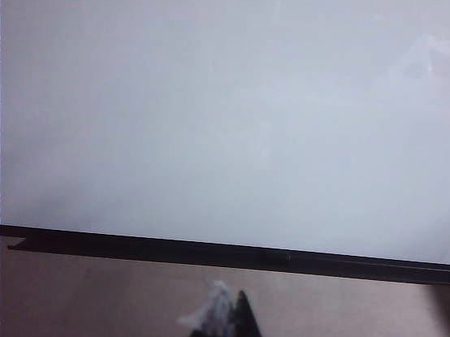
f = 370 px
Question: fingers to the whiteboard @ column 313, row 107 how far
Measure in mm.
Answer: 324 mm

